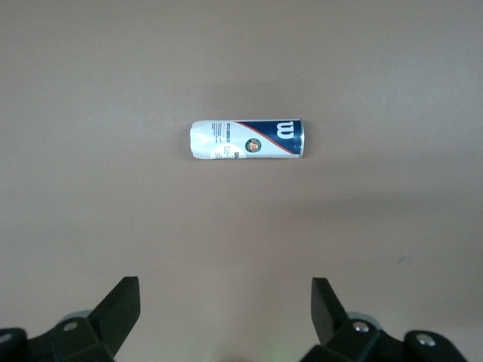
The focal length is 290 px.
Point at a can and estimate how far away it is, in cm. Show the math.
Location: (245, 139)
Edge pixels: (190, 139), (303, 138)
Span in pixels = sqrt((303 - 190)^2 + (139 - 138)^2) = 113 px
Actual span ≈ 20.8 cm
Distance from the camera = focal length * actual span / span in pixels = 290 * 20.8 / 113 = 53.4 cm
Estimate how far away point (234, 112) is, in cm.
60.0
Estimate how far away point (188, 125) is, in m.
0.605
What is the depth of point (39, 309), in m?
0.675
